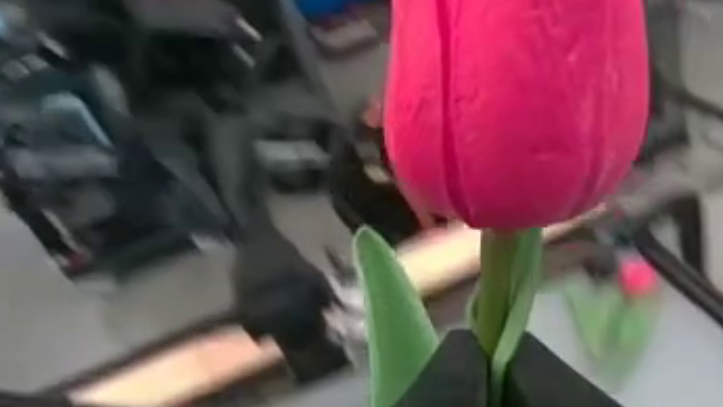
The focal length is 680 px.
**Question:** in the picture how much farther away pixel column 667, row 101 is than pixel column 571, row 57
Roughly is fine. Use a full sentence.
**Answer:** The camera's distance to pixel column 667, row 101 is greater than its distance to pixel column 571, row 57 by 2215 millimeters.

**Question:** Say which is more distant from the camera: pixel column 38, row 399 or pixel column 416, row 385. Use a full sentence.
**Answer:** Of the two, pixel column 38, row 399 and pixel column 416, row 385, the farther is pixel column 38, row 399.

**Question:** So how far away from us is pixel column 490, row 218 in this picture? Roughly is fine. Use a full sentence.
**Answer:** Pixel column 490, row 218 is at a depth of 85 millimeters.

